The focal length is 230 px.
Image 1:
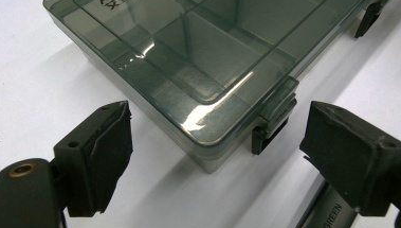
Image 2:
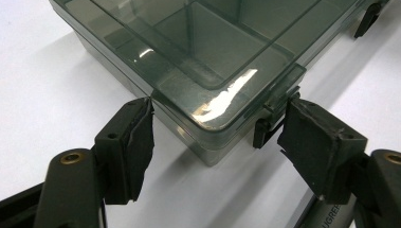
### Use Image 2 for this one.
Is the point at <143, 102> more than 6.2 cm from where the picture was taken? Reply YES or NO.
YES

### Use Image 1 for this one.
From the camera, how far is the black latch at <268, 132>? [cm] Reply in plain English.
The black latch at <268, 132> appears at a camera distance of 10.5 cm.

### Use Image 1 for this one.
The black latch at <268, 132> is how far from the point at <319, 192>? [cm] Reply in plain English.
The 3D distance between the point at <319, 192> and the black latch at <268, 132> comes to 3.8 cm.

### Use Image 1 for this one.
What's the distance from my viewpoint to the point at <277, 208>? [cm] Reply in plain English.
Looking through the camera, the point at <277, 208> is about 11.1 cm away.

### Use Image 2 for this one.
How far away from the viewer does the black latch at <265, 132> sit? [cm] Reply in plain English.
From the look of it, the black latch at <265, 132> is 9.7 cm from the camera.

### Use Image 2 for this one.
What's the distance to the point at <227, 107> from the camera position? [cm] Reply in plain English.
The point at <227, 107> sits 8.7 cm from the camera.

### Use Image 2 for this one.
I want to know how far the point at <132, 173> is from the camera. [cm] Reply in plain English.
Measured from the camera, the point at <132, 173> is 6.9 cm away.

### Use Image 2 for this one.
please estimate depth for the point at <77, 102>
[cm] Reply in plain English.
The distance from the camera to the point at <77, 102> is 14.3 cm.

